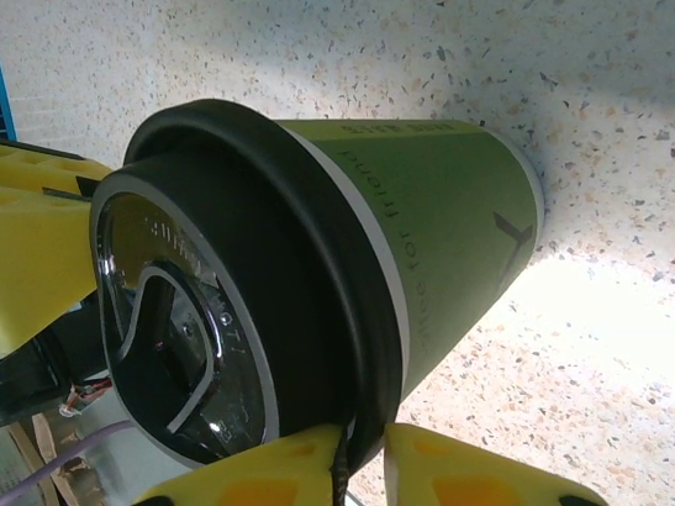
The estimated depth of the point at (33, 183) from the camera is 14.4 cm.
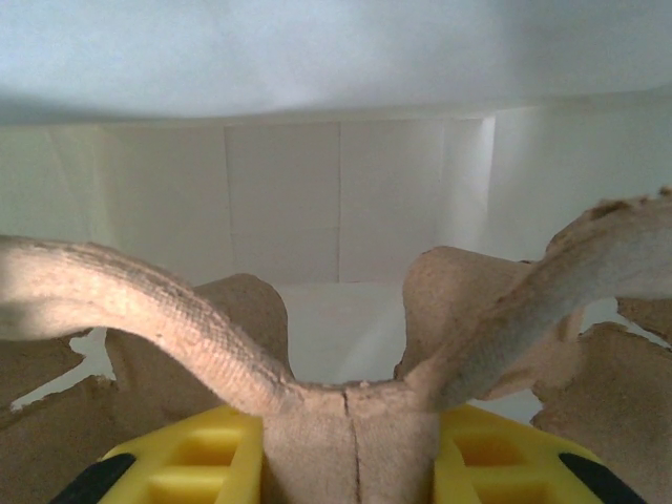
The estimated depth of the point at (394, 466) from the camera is 6.3 cm.
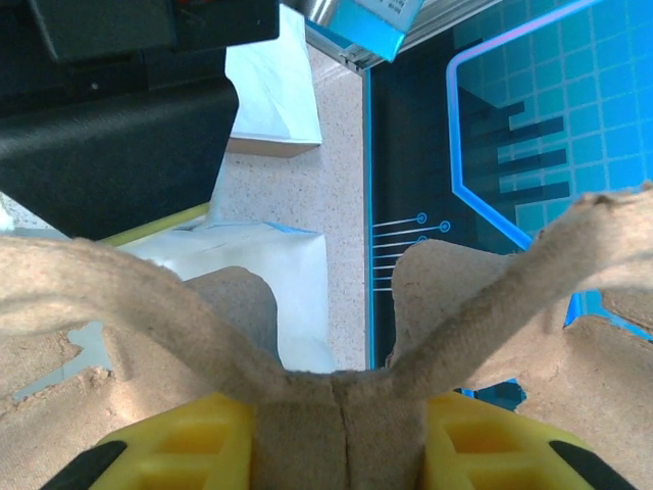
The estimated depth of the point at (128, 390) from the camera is 9.5 cm.
